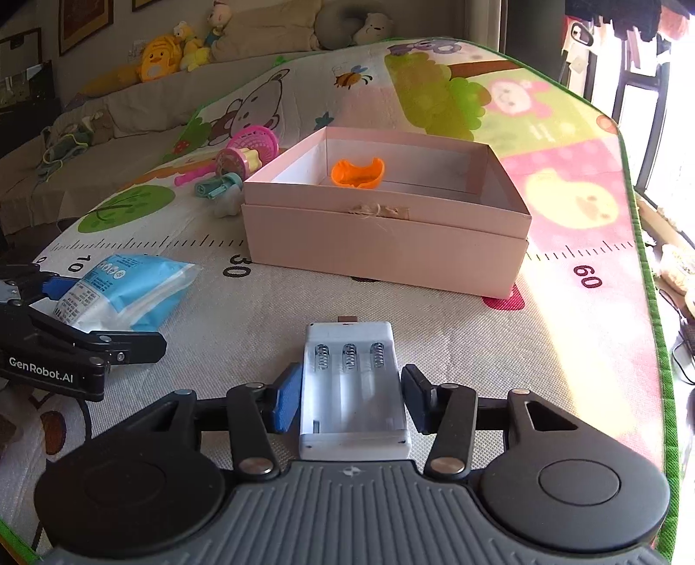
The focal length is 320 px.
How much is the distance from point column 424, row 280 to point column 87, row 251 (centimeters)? 35.0
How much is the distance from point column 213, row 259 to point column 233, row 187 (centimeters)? 9.5
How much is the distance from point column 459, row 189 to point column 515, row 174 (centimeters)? 8.9
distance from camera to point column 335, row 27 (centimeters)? 95.0
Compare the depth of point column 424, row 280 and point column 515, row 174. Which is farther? point column 515, row 174
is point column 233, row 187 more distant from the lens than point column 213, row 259 Yes
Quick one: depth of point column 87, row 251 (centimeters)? 27.0
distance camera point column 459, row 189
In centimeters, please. 35.7
